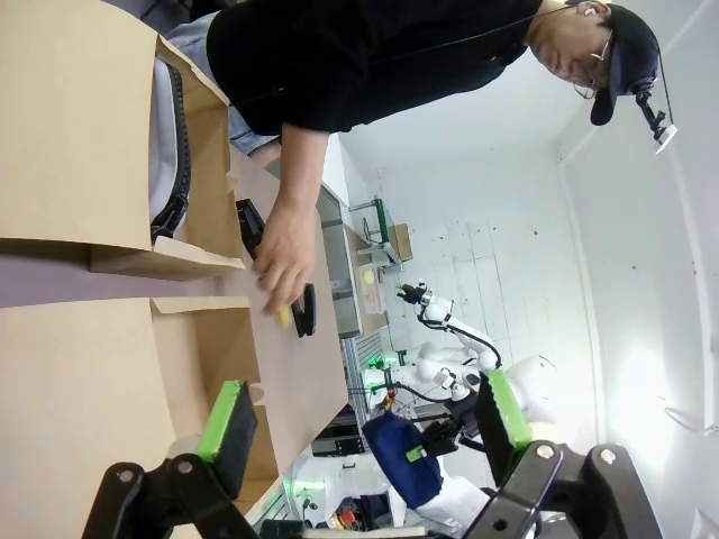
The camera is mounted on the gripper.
In this image, the depth of the spot at pixel [72, 165] is roughly two hundred forty-one millimetres.
The estimated depth of the spot at pixel [677, 301] from the camera is one thousand eight hundred twenty-four millimetres.
The depth at the spot at pixel [92, 372] is two hundred thirty-eight millimetres.
Between the spot at pixel [579, 54] and the spot at pixel [520, 162], the greater distance from the camera belongs to the spot at pixel [520, 162].
The spot at pixel [210, 272] appears at a camera distance of four hundred sixty-five millimetres.
In camera coordinates, the spot at pixel [61, 448] has a depth of one hundred ninety-seven millimetres.
The spot at pixel [72, 165] and the spot at pixel [92, 372] sit about one hundred fifty-one millimetres from each other.
